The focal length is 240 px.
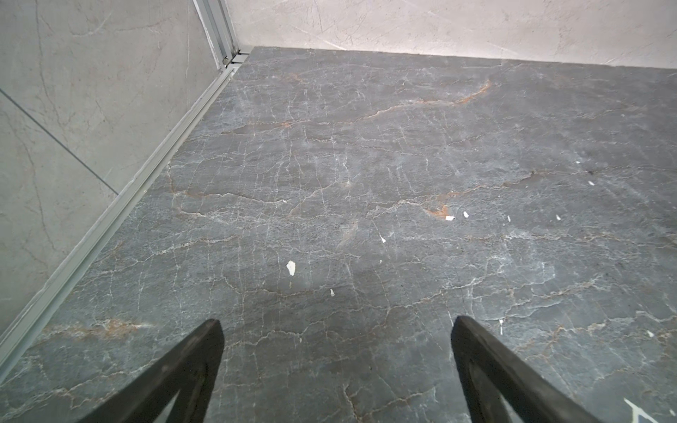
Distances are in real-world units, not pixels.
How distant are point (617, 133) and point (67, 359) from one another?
484 mm

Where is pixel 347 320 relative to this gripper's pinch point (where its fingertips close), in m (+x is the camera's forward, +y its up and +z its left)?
(0.055, -0.019, -0.006)

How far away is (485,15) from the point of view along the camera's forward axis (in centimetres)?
32.9

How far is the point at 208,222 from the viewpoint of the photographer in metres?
0.194

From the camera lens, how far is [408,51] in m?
0.371

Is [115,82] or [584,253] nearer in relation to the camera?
[584,253]

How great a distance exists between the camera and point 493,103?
10.87 inches

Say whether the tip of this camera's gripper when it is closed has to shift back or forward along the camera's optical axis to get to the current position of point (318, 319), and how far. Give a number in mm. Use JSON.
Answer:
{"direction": "forward", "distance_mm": 56}

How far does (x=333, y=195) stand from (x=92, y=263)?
0.188 m

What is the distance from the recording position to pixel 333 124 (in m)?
0.262

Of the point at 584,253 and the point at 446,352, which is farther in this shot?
the point at 584,253

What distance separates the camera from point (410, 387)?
0.131 metres

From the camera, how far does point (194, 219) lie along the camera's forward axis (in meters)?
0.196

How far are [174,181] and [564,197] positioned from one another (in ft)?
1.127

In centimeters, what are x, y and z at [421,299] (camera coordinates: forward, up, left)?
(15.6, -5.8, -5.5)

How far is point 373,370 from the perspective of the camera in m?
0.135

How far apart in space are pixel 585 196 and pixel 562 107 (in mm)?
128

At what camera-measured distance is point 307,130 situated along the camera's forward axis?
0.846ft

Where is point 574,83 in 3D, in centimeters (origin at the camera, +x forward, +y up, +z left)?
(29.6, 14.3, -29.6)

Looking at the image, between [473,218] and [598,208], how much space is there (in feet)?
0.338

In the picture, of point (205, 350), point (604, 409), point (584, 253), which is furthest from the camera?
point (584, 253)

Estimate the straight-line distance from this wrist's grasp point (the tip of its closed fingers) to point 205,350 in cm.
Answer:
4.8

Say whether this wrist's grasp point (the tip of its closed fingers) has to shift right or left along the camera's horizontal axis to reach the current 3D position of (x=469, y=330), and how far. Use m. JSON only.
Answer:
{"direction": "right", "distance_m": 0.048}

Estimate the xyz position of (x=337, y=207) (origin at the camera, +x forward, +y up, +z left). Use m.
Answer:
(0.199, -0.002, 0.000)

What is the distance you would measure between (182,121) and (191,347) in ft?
1.213

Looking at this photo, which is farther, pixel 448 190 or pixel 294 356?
pixel 448 190

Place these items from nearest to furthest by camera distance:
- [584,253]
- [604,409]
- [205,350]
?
1. [205,350]
2. [604,409]
3. [584,253]
